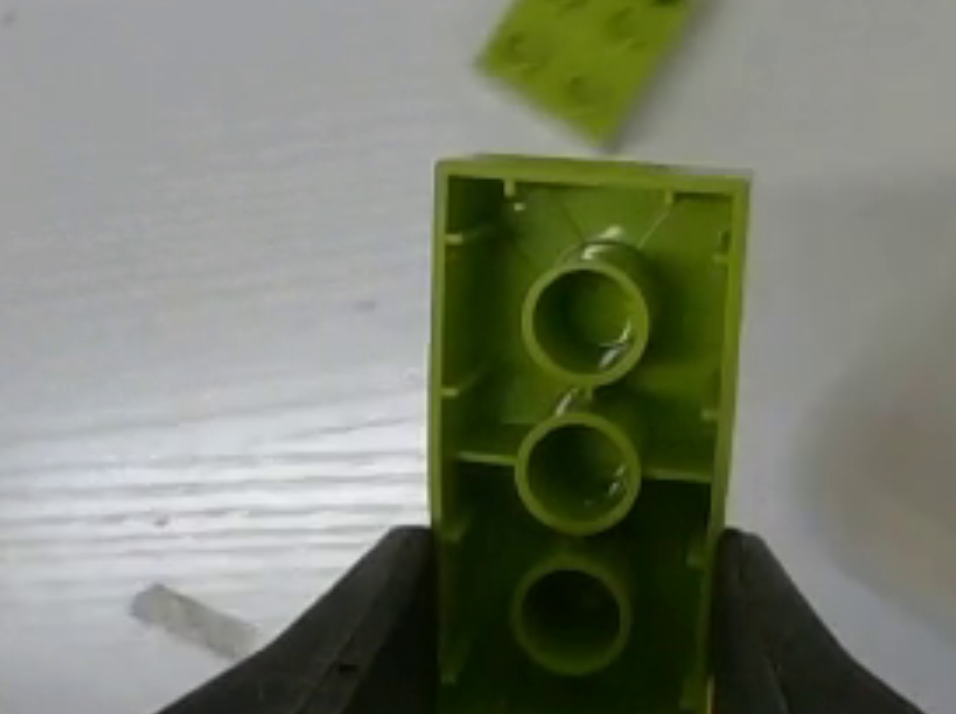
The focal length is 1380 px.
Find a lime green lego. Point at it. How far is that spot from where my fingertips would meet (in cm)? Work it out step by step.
Where the fingertips would meet: at (576, 565), depth ≈ 14.9 cm
Lime green lego: at (586, 274), depth ≈ 14.4 cm
Ahead = object depth - fingertip depth = 14.4 - 14.9 = -0.5 cm
Right of the fingertips ≈ 0.1 cm
Down from the fingertips ≈ -3.1 cm
Distance = sqrt(ahead^2 + right^2 + down^2) = sqrt((-0.5)^2 + 0.1^2 + (-3.1)^2) = 3.1 cm
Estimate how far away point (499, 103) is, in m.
0.304
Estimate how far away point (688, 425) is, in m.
0.146
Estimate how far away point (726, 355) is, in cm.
14.0
